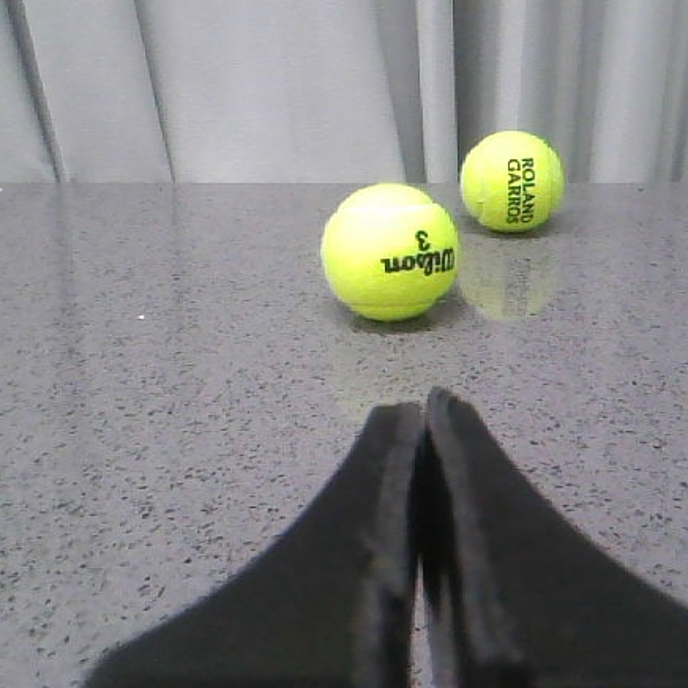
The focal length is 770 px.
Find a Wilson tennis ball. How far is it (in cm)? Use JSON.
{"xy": [390, 251], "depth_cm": 35.5}
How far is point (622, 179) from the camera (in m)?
0.651
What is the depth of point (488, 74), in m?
0.633
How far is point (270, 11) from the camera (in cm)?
60.6
